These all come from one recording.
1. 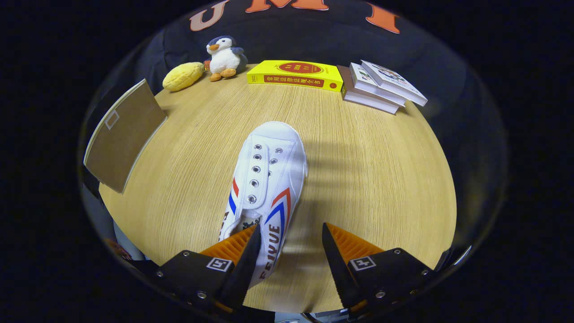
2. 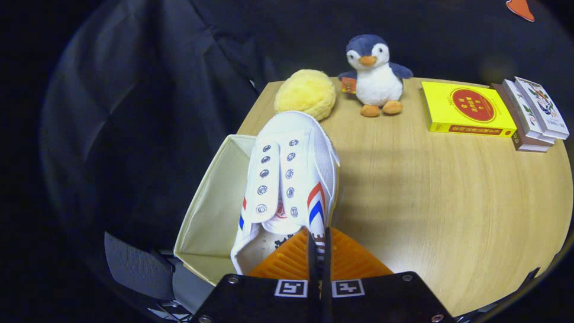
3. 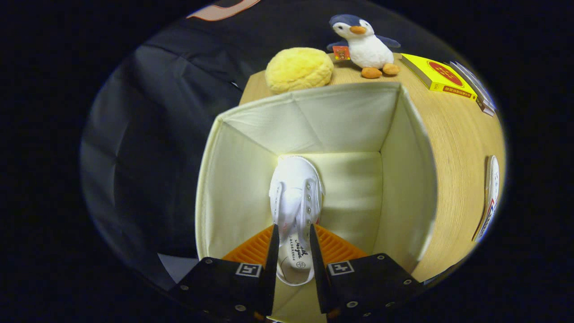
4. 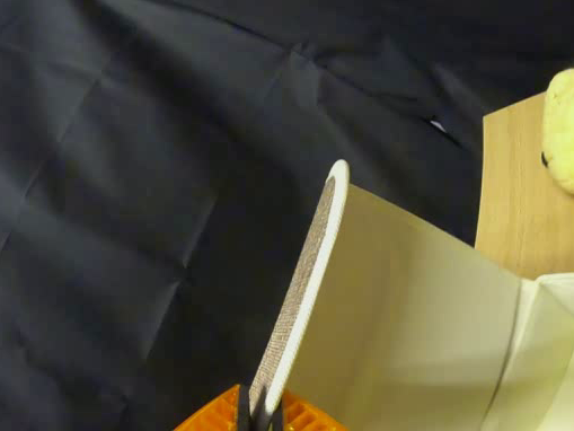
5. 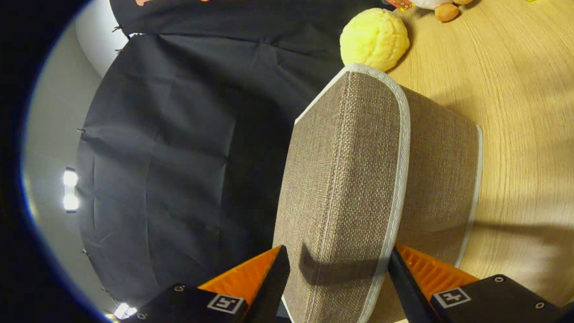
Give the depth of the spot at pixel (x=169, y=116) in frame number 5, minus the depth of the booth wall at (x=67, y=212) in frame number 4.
9 inches
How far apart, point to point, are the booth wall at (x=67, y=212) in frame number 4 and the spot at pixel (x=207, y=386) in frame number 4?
21 inches
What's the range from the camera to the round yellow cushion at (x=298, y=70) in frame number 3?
9 inches
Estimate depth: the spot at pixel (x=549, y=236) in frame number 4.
16 inches
